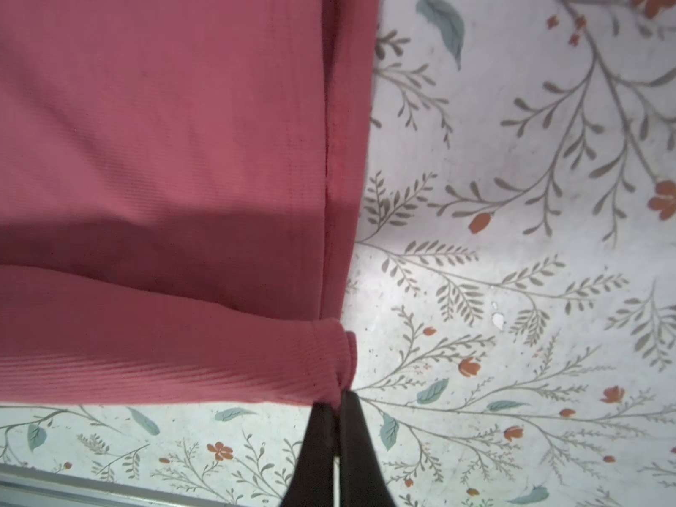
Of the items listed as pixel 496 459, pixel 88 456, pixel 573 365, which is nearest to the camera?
pixel 573 365

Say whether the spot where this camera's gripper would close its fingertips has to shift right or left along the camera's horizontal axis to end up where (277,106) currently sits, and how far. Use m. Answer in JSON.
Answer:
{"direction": "left", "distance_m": 0.024}

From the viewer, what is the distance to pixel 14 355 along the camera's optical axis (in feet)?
0.36

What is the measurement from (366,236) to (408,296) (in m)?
0.04

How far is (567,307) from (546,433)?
0.273 feet

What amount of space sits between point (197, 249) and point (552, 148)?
165 millimetres

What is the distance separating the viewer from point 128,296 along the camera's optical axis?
0.12 meters

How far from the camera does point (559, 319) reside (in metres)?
0.15

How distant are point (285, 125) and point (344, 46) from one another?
3.7 cm

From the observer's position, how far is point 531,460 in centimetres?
18.3

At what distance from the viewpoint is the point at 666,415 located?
162mm

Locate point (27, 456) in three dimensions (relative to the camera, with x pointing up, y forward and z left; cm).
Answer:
(-15.2, 23.0, 24.9)

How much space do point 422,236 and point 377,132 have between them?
5.0cm

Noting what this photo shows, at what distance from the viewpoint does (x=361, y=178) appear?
127mm

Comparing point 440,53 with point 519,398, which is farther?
point 519,398

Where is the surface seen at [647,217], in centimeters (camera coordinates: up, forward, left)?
(1.5, 12.6, -13.8)

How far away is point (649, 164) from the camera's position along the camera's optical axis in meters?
0.12

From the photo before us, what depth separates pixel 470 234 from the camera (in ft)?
0.44

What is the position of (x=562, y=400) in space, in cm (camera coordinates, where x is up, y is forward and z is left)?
(-7.9, 16.5, -12.9)

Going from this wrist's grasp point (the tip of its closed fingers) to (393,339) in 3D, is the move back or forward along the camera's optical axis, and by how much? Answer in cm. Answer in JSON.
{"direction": "forward", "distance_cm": 6.5}

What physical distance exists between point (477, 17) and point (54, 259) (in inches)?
8.70

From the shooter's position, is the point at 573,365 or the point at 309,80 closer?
the point at 309,80

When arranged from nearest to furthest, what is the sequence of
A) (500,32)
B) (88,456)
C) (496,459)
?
(500,32), (496,459), (88,456)

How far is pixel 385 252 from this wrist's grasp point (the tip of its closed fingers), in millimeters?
72

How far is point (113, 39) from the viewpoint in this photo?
0.356ft

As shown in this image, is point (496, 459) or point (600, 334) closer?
point (600, 334)

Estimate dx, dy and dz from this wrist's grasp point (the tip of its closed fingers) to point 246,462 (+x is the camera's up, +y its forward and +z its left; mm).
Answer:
(-94, 114, 65)
